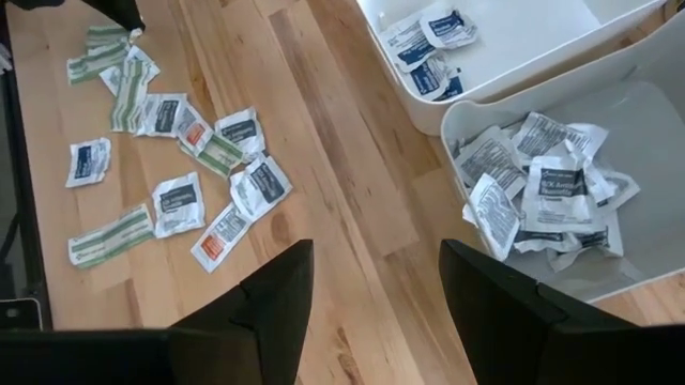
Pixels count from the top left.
Please check if the white sachet near (260,185)'s width goes beyond 1 inch. Reply YES or NO.
=> YES
Based on this photo, what's the distance between the white packet near (177,194) and the white sachet near (260,185)? Measure in inches. Number only.
=> 3.5
Tell me the distance from the viewpoint to the white sachet near (260,185). Measure in inches. Number only.
=> 12.6
